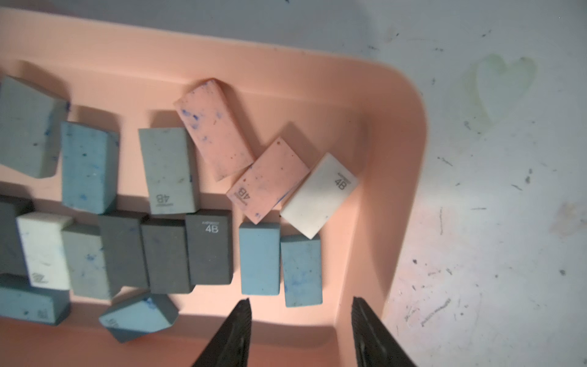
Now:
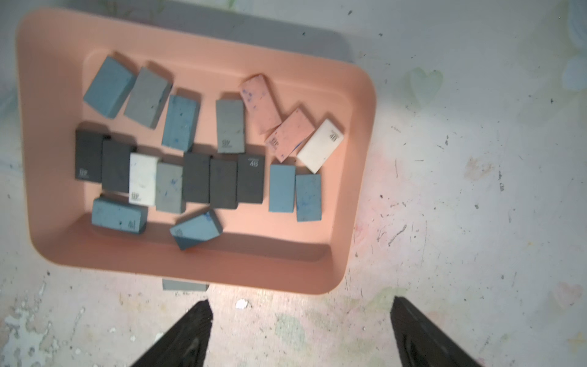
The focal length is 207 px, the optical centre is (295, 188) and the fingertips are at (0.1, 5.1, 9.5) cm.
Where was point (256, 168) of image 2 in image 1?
[216, 235]
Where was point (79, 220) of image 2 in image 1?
out of view
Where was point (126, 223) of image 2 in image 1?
[34, 312]
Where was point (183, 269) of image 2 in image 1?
out of view
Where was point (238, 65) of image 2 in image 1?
[173, 66]
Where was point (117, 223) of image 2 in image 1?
[21, 312]
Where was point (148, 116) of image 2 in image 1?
[32, 158]
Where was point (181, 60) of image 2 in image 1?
[76, 59]
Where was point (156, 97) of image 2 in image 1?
[38, 128]
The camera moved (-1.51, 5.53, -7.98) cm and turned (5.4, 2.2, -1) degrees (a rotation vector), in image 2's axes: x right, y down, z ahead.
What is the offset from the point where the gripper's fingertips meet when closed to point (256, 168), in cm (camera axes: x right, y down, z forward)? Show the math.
In image 1: (216, 235)
Lens distortion: small
Corrected for the turn = (216, 235) rotated by (-5.4, -2.2, 1) degrees = (203, 255)
Shift in y = 255 - 168 = 87 px
Pixels from centre = 255 - 188 = 67 px
Depth = (focal length * move down - pixels from centre * move ahead) / shift = (207 * 5.53 - 67 * (-7.98)) / 87 = (1144.71 - (-534.66)) / 87 = 1679.37 / 87 = 19.3 cm
Right of the camera = (x - centre x) * depth / focal length = (256 - 295) * 19.3 / 207 = -3.6 cm
Down from the camera = (y - centre y) * depth / focal length = (168 - 188) * 19.3 / 207 = -1.9 cm
From the fingertips = (right, down, depth) - fingertips = (-3.6, -1.9, 19.3) - (0.1, 5.1, 9.5) = (-3.7, -7.0, 9.8) cm
If I closed now, would that point be between the fingertips? no
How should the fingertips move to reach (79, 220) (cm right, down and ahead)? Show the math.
In image 1: out of view, so can't triangulate
Depth by eye ≈ 20.5 cm
Right of the camera ≈ -21.6 cm
Down from the camera ≈ 2.9 cm
From the fingertips = (right, down, depth) - fingertips = (-21.6, 2.9, 20.5) - (0.1, 5.1, 9.5) = (-21.7, -2.2, 11.0) cm
If I closed now, would that point be between the fingertips? no
